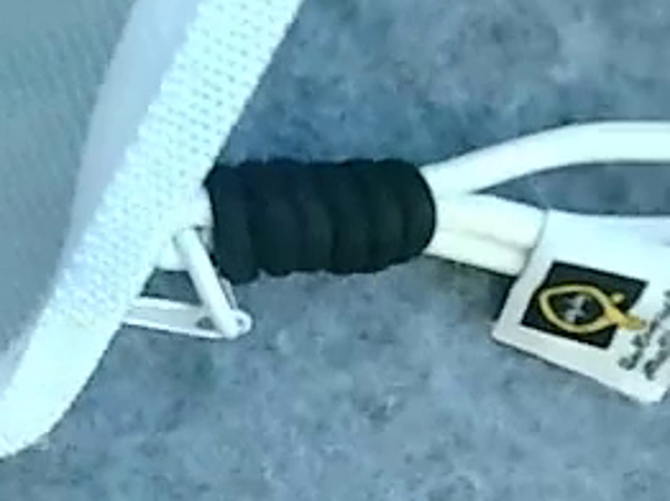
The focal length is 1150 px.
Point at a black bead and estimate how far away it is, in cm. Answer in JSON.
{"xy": [318, 215], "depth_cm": 17.1}
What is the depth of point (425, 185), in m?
0.175
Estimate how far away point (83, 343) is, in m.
0.164
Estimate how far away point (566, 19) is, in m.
0.179
